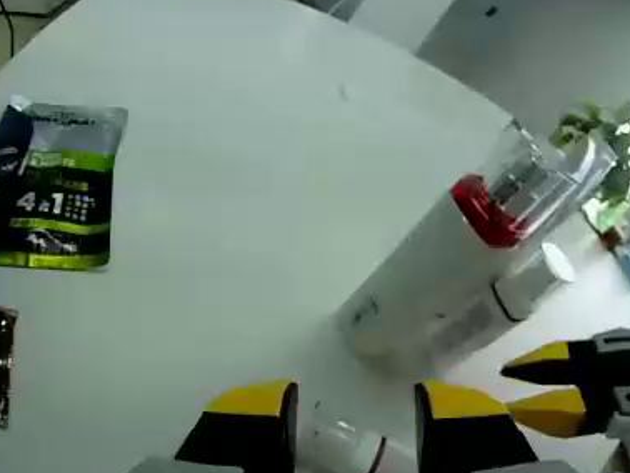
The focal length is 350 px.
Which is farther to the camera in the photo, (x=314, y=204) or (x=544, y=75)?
(x=544, y=75)

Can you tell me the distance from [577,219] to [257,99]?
87.2cm

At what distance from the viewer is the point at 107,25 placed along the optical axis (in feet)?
1.13

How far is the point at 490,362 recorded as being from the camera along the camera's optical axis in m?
0.26

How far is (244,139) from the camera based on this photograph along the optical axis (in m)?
0.31

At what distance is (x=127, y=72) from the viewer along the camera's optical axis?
0.30 m

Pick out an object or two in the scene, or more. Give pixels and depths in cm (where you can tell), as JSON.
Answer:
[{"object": "red collar", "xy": [485, 215], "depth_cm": 14.0}, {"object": "small clear bottle", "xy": [352, 448]}, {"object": "green sachet", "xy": [42, 184]}, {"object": "white table", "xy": [205, 175], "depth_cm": 26.0}, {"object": "tall white tube", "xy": [430, 308], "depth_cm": 17.5}, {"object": "smaller capped bottle", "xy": [529, 282], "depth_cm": 16.5}]

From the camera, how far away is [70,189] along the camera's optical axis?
7.55 inches

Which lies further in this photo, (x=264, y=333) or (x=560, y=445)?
(x=560, y=445)

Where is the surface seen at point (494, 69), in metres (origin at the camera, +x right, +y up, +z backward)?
(1.563, 1.506, -2.604)

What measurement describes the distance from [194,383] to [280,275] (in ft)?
0.31

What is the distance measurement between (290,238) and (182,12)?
46.5cm

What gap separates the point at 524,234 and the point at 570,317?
361 millimetres

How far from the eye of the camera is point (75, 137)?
21.8 centimetres

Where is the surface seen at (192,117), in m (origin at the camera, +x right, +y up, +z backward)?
(-0.115, 0.107, -0.299)

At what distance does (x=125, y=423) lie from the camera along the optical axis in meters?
0.13

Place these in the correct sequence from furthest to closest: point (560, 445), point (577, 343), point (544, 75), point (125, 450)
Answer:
point (544, 75), point (560, 445), point (577, 343), point (125, 450)

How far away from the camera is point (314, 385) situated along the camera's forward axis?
0.19 m
